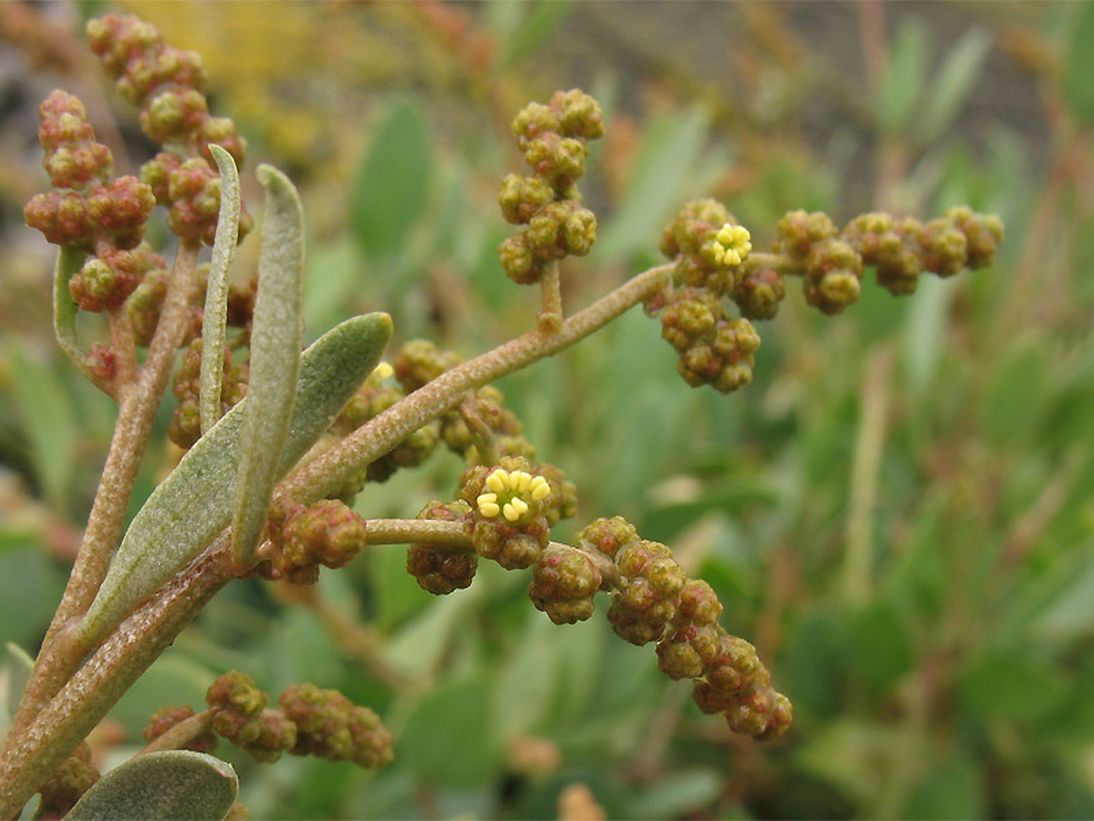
(1) Depth to the bud cluster @ (882, 251), please. Measure in inches.
Solution: It's 4.6 inches away.
(2) What's the bud cluster @ (882, 251)'s width (inches)?
Solution: 0.2 inches, roughly.
(3) how big is the bud cluster @ (882, 251) lengthwise
Measure in inches.
Solution: 0.6 inches end to end.
